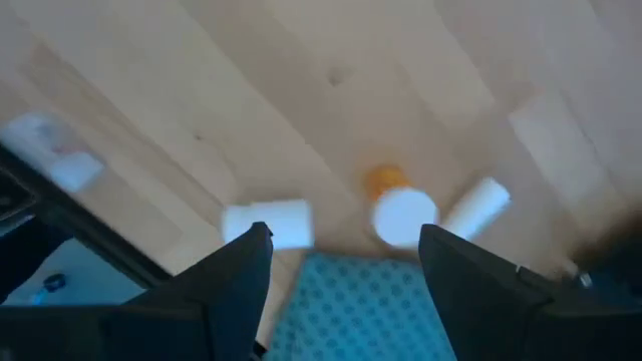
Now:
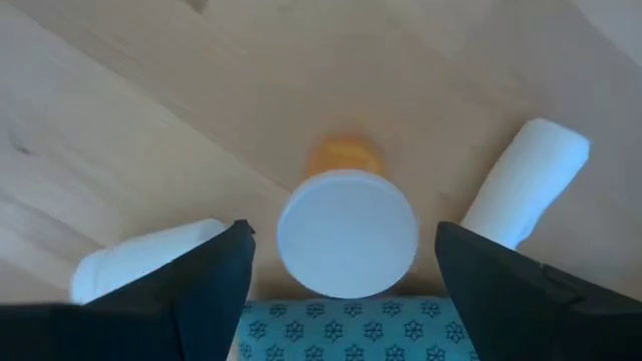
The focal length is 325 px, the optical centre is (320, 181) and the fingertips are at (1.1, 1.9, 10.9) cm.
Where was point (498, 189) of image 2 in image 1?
[462, 208]
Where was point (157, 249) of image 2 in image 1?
[279, 212]
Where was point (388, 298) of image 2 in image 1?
[393, 260]
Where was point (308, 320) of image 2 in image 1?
[350, 266]
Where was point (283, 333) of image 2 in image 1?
[336, 271]
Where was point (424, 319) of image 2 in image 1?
[413, 273]
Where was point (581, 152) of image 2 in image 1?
[504, 199]
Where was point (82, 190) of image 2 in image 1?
[225, 168]
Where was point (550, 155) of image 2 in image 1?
[490, 197]
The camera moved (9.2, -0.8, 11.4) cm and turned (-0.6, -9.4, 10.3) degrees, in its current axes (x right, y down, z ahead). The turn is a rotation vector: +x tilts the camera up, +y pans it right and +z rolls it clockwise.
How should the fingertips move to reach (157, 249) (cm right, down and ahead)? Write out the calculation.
Same point in image 1: (279, 212)
Lens distortion: small
Without the rotation = (279, 212) rotated by (0.6, 9.4, -10.3) degrees = (338, 210)
Disparity in x = 338 - 157 = 181 px
Pixels from centre = 338 - 320 = 18 px
Depth = (focal length * move right - pixels from centre * move ahead) / disparity = (325 * 9.2 - 18 * 11.4) / 181 = (2990 - 205.2) / 181 = 2784.8 / 181 = 15.4 cm
Right of the camera = (x - centre x) * depth / focal length = (157 - 320) * 15.4 / 325 = -7.7 cm
Down from the camera = (y - centre y) * depth / focal length = (249 - 181) * 15.4 / 325 = 3.2 cm
From the fingertips = (right, down, depth) - fingertips = (-7.7, 3.2, 15.4) - (1.1, 1.9, 10.9) = (-8.8, 1.3, 4.5) cm
Between the fingers? no
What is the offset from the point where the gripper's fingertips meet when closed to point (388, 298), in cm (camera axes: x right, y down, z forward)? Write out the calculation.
Same point in image 1: (393, 260)
Lens distortion: small
Without the rotation = (393, 260) rotated by (0.6, 9.4, -10.3) degrees = (465, 241)
Disparity in x = 465 - 388 = 77 px
Pixels from centre = 465 - 320 = 145 px
Depth = (focal length * move right - pixels from centre * move ahead) / disparity = (325 * 9.2 - 145 * 11.4) / 77 = (2990 - 1653) / 77 = 1337 / 77 = 17.4 cm
Right of the camera = (x - centre x) * depth / focal length = (388 - 320) * 17.4 / 325 = 3.6 cm
Down from the camera = (y - centre y) * depth / focal length = (298 - 181) * 17.4 / 325 = 6.3 cm
From the fingertips = (right, down, depth) - fingertips = (3.6, 6.3, 17.4) - (1.1, 1.9, 10.9) = (2.5, 4.4, 6.5) cm
Between the fingers? no
